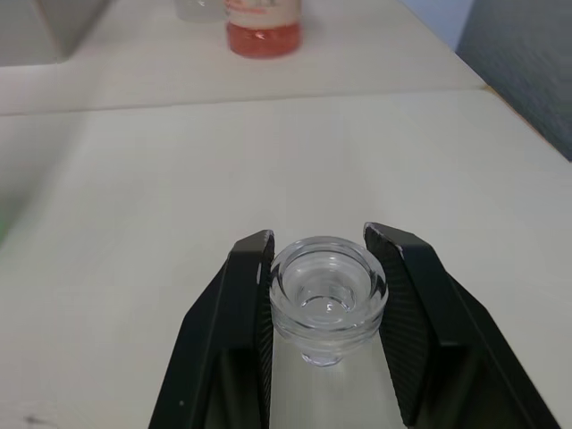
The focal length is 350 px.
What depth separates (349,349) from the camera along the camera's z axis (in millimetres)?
76

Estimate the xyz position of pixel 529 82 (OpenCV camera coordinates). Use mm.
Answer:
(190, -100, 270)

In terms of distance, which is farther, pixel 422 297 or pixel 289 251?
pixel 289 251

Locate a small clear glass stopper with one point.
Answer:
[327,295]

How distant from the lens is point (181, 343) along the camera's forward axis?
62 mm

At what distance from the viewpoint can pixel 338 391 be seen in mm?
97

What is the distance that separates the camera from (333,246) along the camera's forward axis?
9.0cm

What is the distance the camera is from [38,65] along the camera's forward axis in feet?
0.911

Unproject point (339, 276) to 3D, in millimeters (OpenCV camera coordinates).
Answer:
(13, 16, 87)

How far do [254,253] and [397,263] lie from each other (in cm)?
3.1

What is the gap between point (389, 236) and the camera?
8.4 centimetres

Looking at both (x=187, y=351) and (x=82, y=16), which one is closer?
(x=187, y=351)

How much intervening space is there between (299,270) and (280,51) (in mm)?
249

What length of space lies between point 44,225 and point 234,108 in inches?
5.15

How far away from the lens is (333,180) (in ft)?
0.598

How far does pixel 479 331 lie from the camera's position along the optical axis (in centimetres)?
6.1

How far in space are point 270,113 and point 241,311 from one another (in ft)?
0.612

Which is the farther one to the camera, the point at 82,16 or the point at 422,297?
the point at 82,16
